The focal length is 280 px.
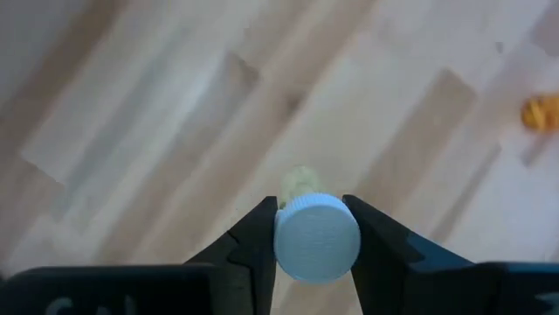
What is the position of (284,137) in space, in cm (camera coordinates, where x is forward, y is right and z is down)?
(27.0, 0.2, -2.1)

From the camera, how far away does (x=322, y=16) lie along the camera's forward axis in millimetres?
266

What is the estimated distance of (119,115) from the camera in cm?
25.8

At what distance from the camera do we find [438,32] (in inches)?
10.73

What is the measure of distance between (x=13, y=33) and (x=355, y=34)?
307 millimetres

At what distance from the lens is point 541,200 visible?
0.290 metres

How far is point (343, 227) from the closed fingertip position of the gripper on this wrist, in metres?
0.028

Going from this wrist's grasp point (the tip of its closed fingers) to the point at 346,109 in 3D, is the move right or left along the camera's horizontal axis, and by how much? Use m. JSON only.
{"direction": "right", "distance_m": 0.051}

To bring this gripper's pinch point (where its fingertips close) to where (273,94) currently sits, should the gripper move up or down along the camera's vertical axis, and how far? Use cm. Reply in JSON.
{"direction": "up", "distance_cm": 8.1}

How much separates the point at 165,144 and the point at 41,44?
0.139 metres

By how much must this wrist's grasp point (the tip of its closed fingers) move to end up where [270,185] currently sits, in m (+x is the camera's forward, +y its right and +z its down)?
(0.163, -0.022, 0.005)

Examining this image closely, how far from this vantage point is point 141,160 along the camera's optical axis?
10.29 inches

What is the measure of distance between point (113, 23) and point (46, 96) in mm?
89

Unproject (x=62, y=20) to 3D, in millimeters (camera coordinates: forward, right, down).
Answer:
(249, -196, -124)

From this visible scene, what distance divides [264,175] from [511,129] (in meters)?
0.254

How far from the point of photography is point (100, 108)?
0.256 m

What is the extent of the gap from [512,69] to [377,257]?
0.314m

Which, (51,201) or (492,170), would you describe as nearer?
(51,201)

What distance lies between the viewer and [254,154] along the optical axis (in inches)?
10.60

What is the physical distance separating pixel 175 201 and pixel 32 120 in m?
0.146

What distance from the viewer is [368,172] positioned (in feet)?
0.913

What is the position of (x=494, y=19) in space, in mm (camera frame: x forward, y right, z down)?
(275, 209, -138)

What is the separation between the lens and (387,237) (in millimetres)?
70
